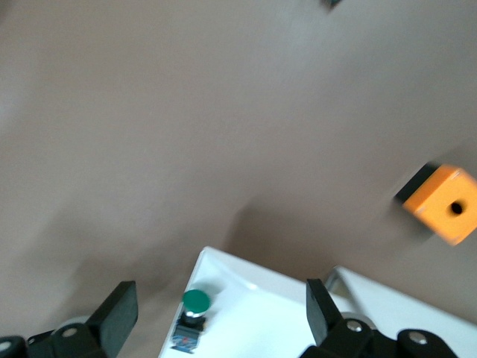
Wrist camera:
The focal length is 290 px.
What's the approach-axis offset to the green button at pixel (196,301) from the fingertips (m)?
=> 0.193 m
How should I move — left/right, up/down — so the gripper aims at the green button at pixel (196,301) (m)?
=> Left by 0.044 m, then down by 0.119 m
